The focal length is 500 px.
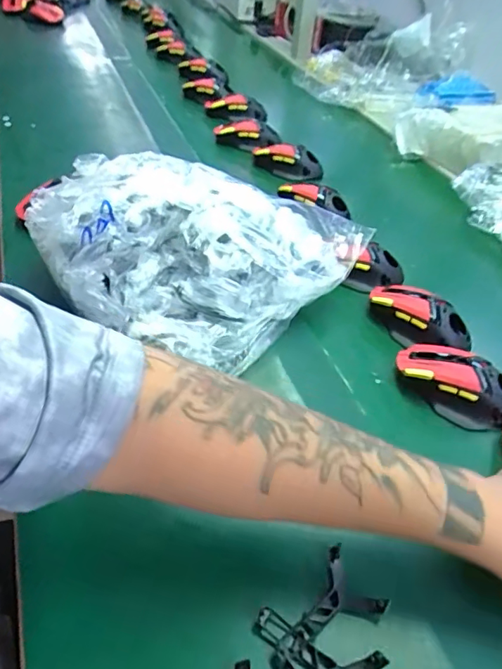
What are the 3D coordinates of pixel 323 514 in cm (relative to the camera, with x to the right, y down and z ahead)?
(4.4, 10.9, 30.5)

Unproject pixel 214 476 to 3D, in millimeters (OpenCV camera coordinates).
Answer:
(-21, 81, 288)

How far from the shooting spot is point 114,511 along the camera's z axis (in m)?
0.382

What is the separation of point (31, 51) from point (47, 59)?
0.052 meters

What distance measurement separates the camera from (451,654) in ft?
1.063

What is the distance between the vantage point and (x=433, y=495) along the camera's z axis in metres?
0.291

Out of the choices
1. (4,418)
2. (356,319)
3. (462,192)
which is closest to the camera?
(4,418)

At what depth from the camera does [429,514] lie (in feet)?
0.957

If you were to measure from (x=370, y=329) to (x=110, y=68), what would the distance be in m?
0.980

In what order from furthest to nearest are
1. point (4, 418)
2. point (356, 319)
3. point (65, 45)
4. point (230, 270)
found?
point (65, 45) > point (356, 319) > point (230, 270) > point (4, 418)

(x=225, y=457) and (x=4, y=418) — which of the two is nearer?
(x=4, y=418)

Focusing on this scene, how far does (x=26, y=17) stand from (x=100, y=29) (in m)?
0.183

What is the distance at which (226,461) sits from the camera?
0.283 metres

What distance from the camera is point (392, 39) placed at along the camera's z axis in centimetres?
103.5

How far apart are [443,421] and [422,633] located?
19.7 centimetres

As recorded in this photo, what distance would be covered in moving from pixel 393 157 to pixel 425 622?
766 millimetres

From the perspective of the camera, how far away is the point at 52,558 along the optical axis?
35.8 cm

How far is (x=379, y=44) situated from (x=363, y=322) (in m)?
0.796

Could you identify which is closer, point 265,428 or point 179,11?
point 265,428

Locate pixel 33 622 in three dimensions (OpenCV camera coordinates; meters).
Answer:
(-0.142, 0.189, 0.329)

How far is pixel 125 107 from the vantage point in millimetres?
1048

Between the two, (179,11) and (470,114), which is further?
(179,11)

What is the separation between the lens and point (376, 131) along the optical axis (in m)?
0.962
